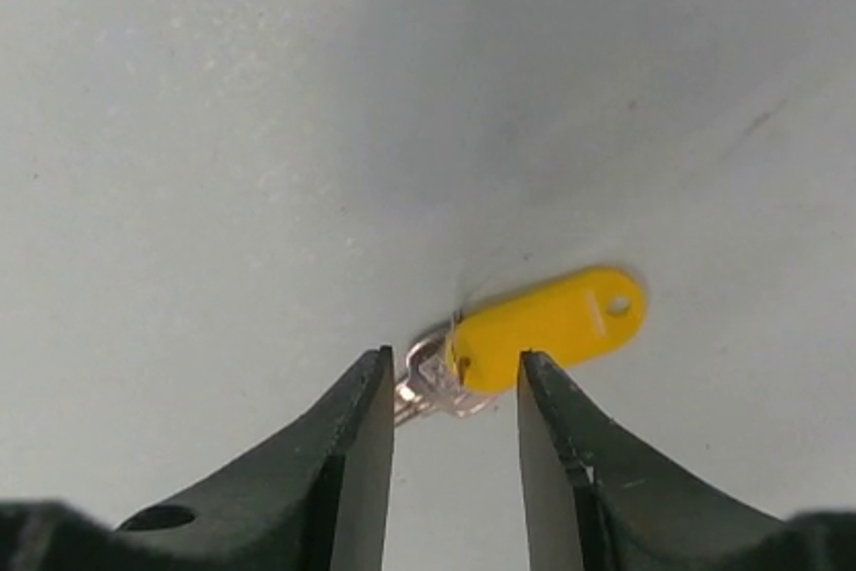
(1) How far apart are the jaw tips and the yellow tag at <577, 319>? Answer in a sentence.
Solution: Right now, the yellow tag at <577, 319> is 51mm from the gripper tips.
